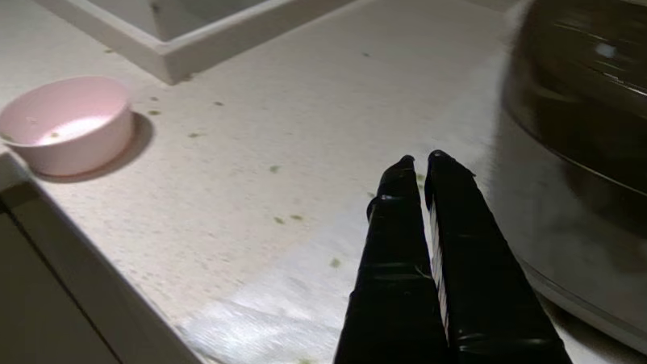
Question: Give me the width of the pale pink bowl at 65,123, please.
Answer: around 11.8 centimeters

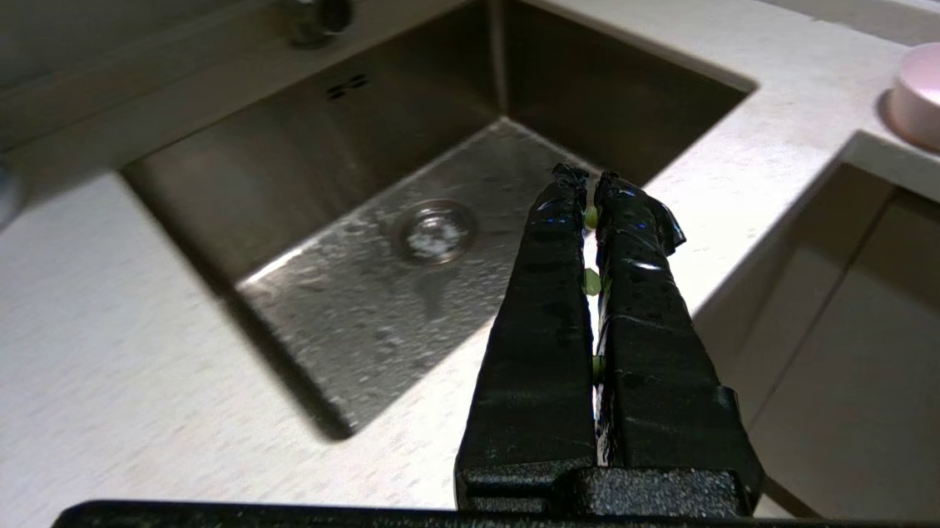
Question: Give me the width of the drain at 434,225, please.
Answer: around 10.3 centimeters

